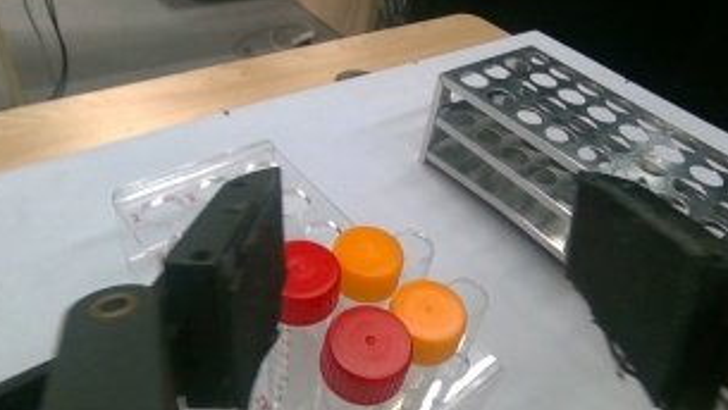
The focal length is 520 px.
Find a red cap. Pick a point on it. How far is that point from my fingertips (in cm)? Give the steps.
Where the fingertips would meet: at (420, 209), depth ~ 11.2 cm
Red cap: at (368, 346), depth ~ 11.8 cm
Ahead = object depth - fingertip depth = 11.8 - 11.2 = 0.6 cm
Right of the fingertips ~ -1.1 cm
Down from the fingertips ~ 3.1 cm
Total distance = sqrt(ahead**2 + right**2 + down**2) = sqrt(0.6**2 + (-1.1)**2 + 3.1**2) = 3.3 cm
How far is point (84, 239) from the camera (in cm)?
28.7
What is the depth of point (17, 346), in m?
0.235
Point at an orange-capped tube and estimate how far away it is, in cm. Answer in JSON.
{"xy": [366, 249], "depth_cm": 14.8}
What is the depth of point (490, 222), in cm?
34.7
